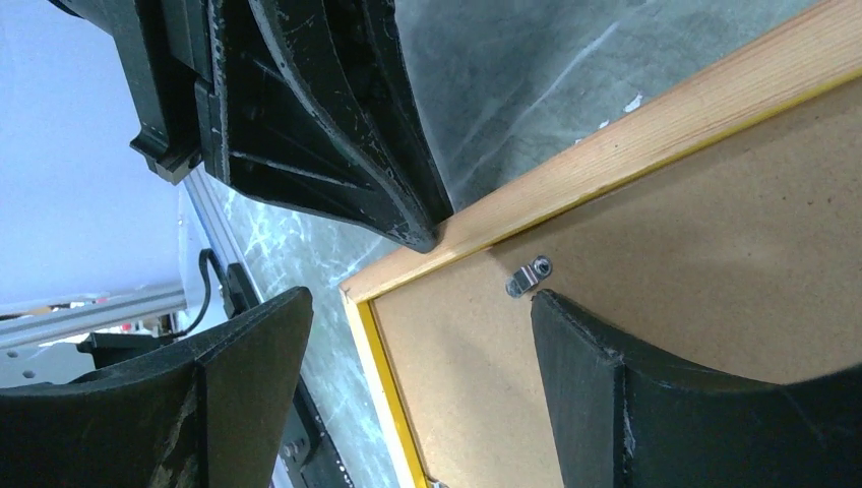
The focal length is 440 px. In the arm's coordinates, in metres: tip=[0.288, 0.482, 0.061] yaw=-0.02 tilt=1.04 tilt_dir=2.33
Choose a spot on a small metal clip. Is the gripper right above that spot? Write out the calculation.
Small metal clip: at (530, 276)
Where the gripper would land: (493, 278)
Offset right in the image: about 0.018 m
Offset up in the image: about 0.004 m
Image right, in the arm's axes = (cos(yaw), sin(yaw)) = (cos(-0.02), sin(-0.02)) = (1.000, -0.020)
Image up, in the arm's axes = (-sin(yaw), cos(yaw)) = (0.020, 1.000)
Move = offset right * image right + offset up * image up = 0.018 * (1.000, -0.020) + 0.004 * (0.020, 1.000) = (0.018, 0.004) m
New position = tip + move = (0.288, 0.482) + (0.018, 0.004) = (0.306, 0.486) m
Length of the move = sqrt(0.018^2 + 0.004^2) = 0.018 m
Lined up (within 0.02 m)? 0.018 < 0.02, so yes
